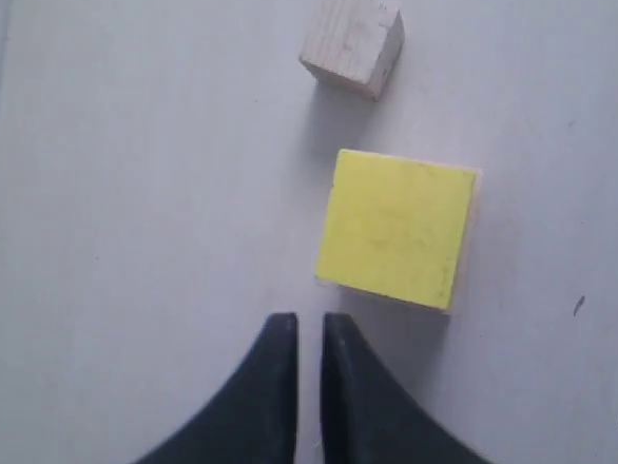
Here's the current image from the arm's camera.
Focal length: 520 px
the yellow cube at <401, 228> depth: 8.8 inches.
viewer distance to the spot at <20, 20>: 17.4 inches.
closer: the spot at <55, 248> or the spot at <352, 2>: The spot at <352, 2>.
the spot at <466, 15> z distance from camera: 13.7 inches.
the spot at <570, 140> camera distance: 13.1 inches.
